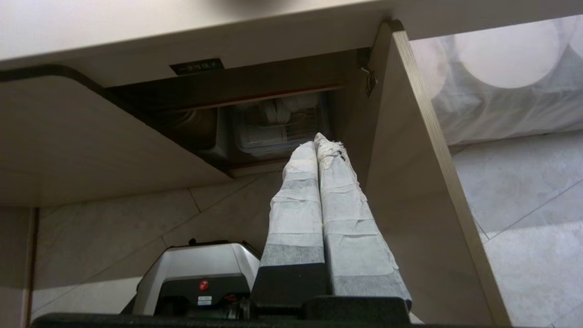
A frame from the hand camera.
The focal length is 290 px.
(1) Along the viewing direction, how far away is the surface at (475, 80)? A rough figure will do. Use a full sentence.
Solution: Relative to the camera, the surface at (475, 80) sits at a depth of 73 cm.
(2) what is distance of the surface at (374, 155) to the camera
A rough figure will do. Use a full sentence.
Solution: The surface at (374, 155) appears at a camera distance of 51 cm.
(3) If you stretched a string from the surface at (374, 155) straight to the surface at (475, 80), how long would it be? A rough figure will do. Use a full sentence.
Solution: Going straight from the surface at (374, 155) to the surface at (475, 80) covers 43 cm.
(4) What is the depth value of the surface at (345, 90)? A rough figure will do. Use a full sentence.
Solution: The distance between the lens and the surface at (345, 90) is 65 cm.
(5) how far is it the surface at (150, 212) to the surface at (65, 251)
A rough figure will do. Use a full sentence.
Solution: The Euclidean distance from the surface at (150, 212) to the surface at (65, 251) measures 39 cm.
